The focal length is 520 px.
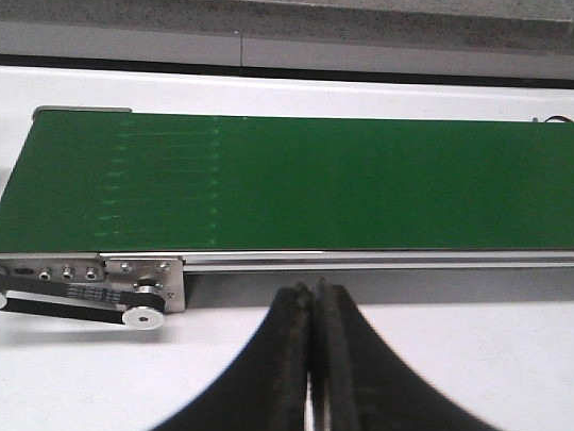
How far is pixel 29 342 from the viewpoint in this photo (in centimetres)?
38.2

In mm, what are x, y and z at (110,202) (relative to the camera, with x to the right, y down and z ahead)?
(-127, -9, 381)

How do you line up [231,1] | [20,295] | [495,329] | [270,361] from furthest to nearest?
1. [231,1]
2. [495,329]
3. [20,295]
4. [270,361]

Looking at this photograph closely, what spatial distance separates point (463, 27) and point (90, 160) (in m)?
0.415

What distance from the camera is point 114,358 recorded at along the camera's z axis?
14.87 inches

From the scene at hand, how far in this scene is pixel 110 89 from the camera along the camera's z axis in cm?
57.6

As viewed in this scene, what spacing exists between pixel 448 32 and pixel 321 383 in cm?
55.4

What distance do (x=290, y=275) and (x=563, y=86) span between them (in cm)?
46.4

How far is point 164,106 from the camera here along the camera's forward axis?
56.5 cm

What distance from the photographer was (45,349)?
14.90 inches

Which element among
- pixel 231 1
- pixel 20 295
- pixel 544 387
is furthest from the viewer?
pixel 231 1

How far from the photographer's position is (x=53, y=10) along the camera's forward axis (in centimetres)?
54.6

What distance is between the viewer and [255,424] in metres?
0.066

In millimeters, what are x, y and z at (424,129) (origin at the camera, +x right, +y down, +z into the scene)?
(123, -77, 460)

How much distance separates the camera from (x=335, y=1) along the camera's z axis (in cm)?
55.1

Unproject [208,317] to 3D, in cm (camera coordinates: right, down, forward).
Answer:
(-5.9, 7.8, 40.4)

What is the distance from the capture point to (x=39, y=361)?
373 millimetres

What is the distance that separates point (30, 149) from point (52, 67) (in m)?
0.228

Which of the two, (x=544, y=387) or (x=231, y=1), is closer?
(x=544, y=387)

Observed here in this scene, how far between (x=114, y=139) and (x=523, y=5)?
1.537ft

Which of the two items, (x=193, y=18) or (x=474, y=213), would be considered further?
(x=193, y=18)

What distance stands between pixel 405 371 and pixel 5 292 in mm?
319

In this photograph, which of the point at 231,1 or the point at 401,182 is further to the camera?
the point at 231,1
